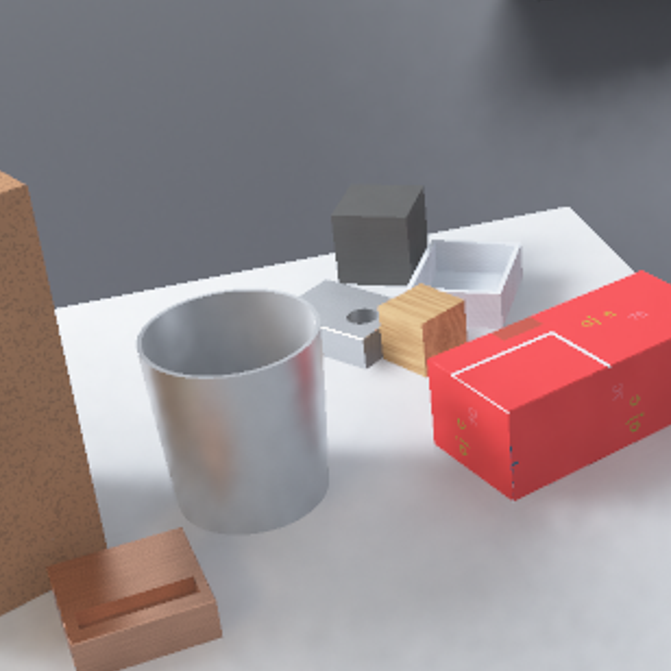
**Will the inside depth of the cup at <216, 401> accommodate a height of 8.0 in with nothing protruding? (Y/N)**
N

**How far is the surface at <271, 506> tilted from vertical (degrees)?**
4

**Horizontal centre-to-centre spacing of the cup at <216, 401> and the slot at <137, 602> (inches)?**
4.8

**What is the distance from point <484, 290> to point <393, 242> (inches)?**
2.7

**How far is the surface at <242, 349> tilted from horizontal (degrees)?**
87

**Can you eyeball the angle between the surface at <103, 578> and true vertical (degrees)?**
90

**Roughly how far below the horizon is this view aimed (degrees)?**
29

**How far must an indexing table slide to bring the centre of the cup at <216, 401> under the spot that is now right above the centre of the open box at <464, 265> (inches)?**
9.1

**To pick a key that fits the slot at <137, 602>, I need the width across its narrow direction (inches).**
0.5

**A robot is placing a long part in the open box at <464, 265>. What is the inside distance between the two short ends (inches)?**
2.6

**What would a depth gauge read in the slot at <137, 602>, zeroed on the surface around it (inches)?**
0.3

